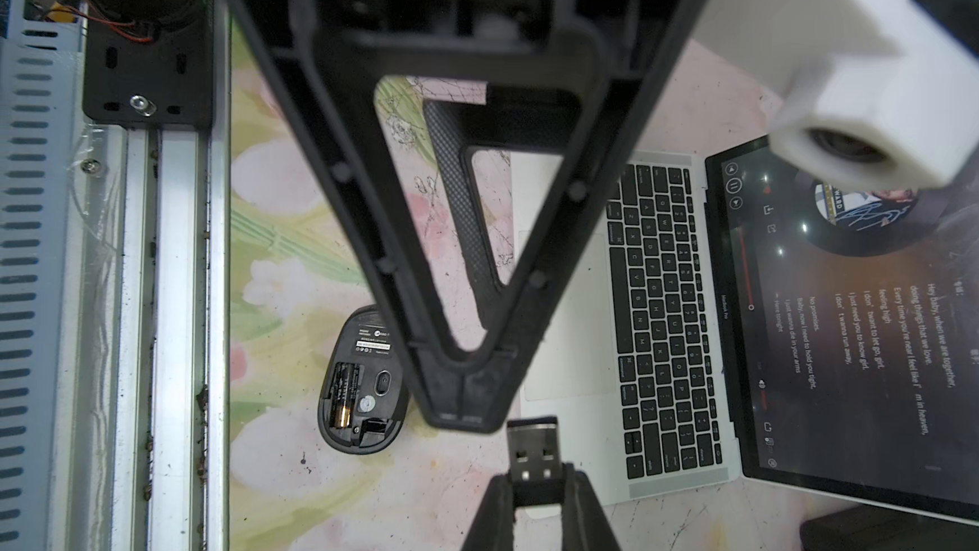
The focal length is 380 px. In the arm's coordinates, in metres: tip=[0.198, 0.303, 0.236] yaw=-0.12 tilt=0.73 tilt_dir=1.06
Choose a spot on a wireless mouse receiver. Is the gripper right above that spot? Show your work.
Wireless mouse receiver: at (530, 445)
Spot straight below the gripper: (536, 492)
Offset right in the image ≈ -0.005 m
Offset up in the image ≈ 0.013 m
Image right, in the arm's axes = (cos(yaw), sin(yaw)) = (cos(-0.12), sin(-0.12)) = (0.993, -0.120)
Image up, in the arm's axes = (-sin(yaw), cos(yaw)) = (0.120, 0.993)
Move = offset right × image right + offset up × image up = -0.005 × (0.993, -0.120) + 0.013 × (0.120, 0.993) = (-0.003, 0.014) m
New position = tip + move = (0.198, 0.303) + (-0.003, 0.014) = (0.195, 0.317) m
Length of the move = √((-0.003)² + 0.014²) = 0.014 m
Lined up (within 0.02 m)? 0.014 < 0.02, so yes
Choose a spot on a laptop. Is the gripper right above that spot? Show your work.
Laptop: at (659, 310)
Spot straight below the gripper: (536, 492)
Offset right in the image ≈ 0.196 m
Offset up in the image ≈ 0.074 m
Image right, in the arm's axes = (cos(yaw), sin(yaw)) = (cos(-0.12), sin(-0.12)) = (0.993, -0.120)
Image up, in the arm's axes = (-sin(yaw), cos(yaw)) = (0.120, 0.993)
Move = offset right × image right + offset up × image up = 0.196 × (0.993, -0.120) + 0.074 × (0.120, 0.993) = (0.204, 0.050) m
New position = tip + move = (0.198, 0.303) + (0.204, 0.050) = (0.402, 0.353) m
Length of the move = √(0.204² + 0.050²) = 0.210 m
Lined up (within 0.02 m)? 0.210 ≥ 0.02, so no
